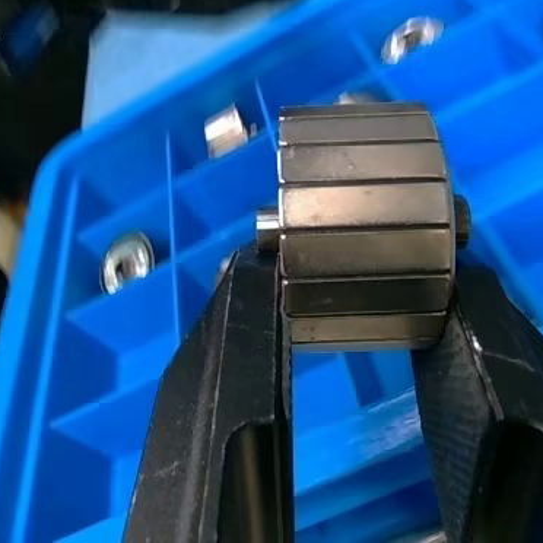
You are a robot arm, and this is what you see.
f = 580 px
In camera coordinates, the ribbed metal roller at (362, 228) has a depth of 8cm.
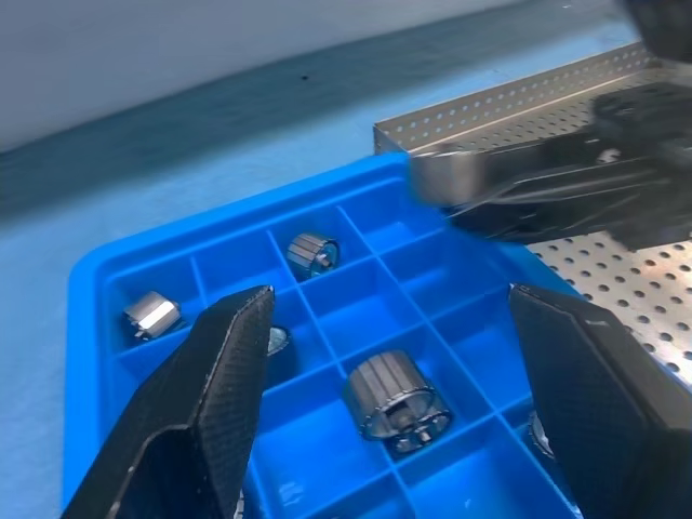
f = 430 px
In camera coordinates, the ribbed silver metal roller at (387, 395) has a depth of 18cm.
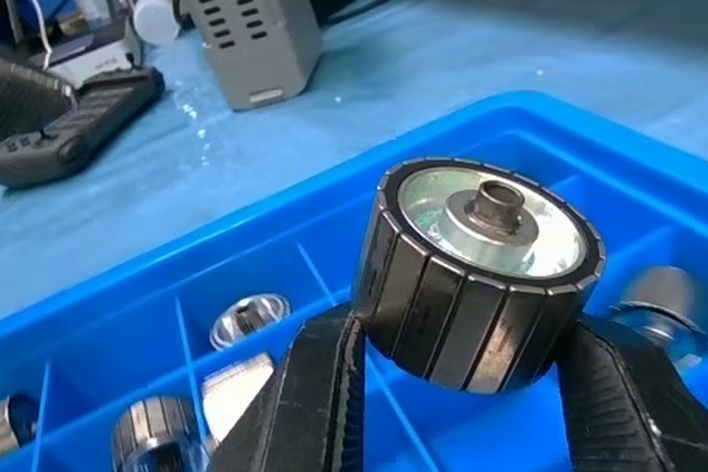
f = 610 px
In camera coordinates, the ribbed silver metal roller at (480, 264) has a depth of 8cm.
